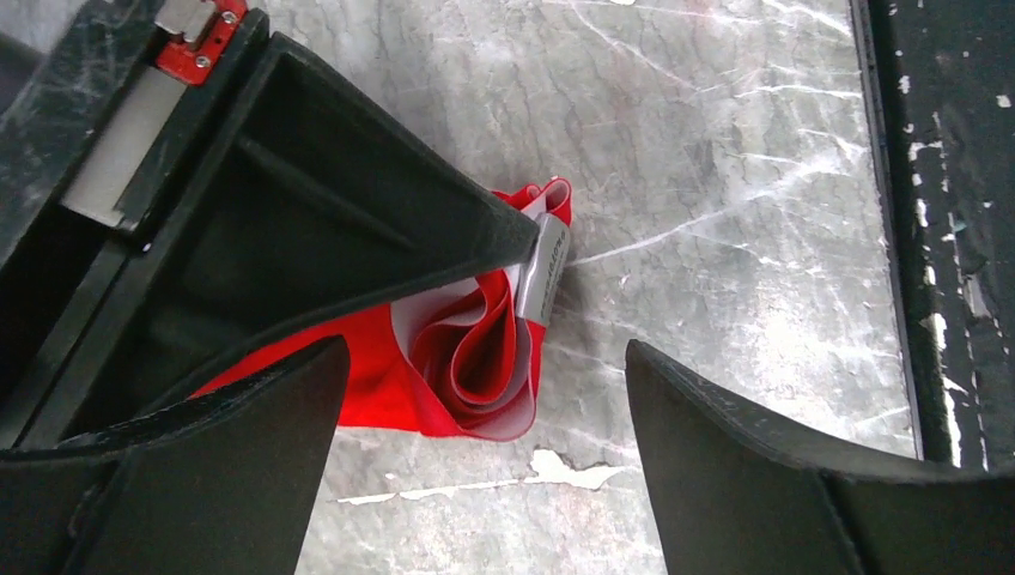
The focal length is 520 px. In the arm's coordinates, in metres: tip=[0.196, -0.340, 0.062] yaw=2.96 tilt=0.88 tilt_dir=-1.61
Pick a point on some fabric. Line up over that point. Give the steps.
Fabric: pixel (445, 356)
Spot straight below the gripper: (490, 348)
Offset right in the image ≈ -0.014 m
Offset up in the image ≈ -0.004 m
Image right, in the arm's axes = (cos(yaw), sin(yaw)) = (cos(2.96), sin(2.96)) = (-0.984, 0.181)
Image up, in the arm's axes = (-sin(yaw), cos(yaw)) = (-0.181, -0.984)
Move = offset right * image right + offset up * image up = -0.014 * (-0.984, 0.181) + (-0.004) * (-0.181, -0.984) = (0.015, 0.001) m
Goal = tip + move = (0.196, -0.340) + (0.015, 0.001) = (0.211, -0.339) m
Distance to move = sqrt(0.015^2 + 0.001^2) = 0.015 m
Lined up before the move (within 0.02 m)? 0.015 < 0.02, so yes
